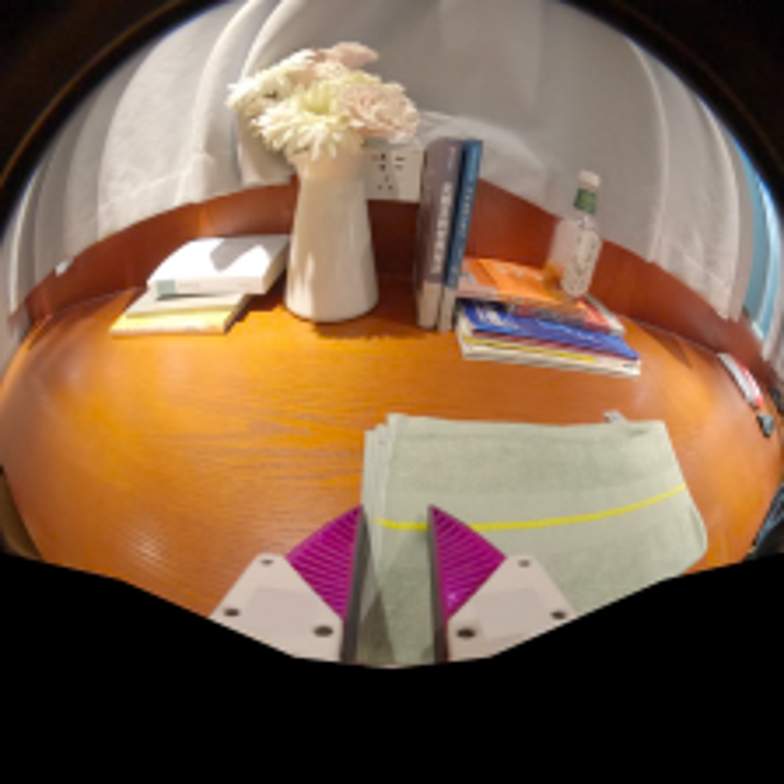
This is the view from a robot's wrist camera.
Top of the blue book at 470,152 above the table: 23 centimeters
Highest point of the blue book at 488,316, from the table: 3 centimeters
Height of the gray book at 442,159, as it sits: 22 centimeters
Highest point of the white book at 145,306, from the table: 3 centimeters
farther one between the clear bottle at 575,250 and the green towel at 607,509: the clear bottle
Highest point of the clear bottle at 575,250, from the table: 23 centimeters
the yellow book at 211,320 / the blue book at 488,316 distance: 36 centimeters
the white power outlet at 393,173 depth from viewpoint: 36 centimeters
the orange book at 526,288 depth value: 39 centimeters
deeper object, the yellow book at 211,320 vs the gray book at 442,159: the yellow book
